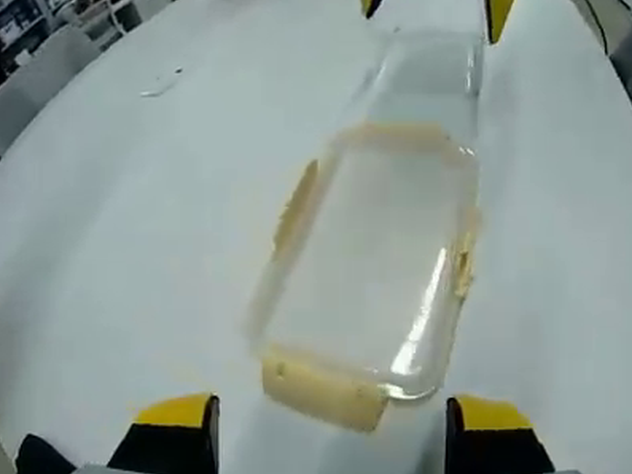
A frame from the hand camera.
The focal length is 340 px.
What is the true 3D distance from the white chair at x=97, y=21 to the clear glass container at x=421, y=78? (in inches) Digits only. 128.3
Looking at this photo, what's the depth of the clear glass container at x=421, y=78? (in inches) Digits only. 11.4
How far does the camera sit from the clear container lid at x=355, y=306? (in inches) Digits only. 7.1
